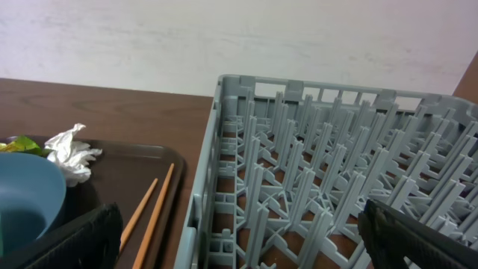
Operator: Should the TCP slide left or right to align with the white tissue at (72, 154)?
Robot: left
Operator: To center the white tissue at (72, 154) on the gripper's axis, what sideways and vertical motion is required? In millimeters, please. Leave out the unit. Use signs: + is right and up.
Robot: [-228, -92]
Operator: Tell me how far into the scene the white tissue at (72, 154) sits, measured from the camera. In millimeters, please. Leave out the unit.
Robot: 331
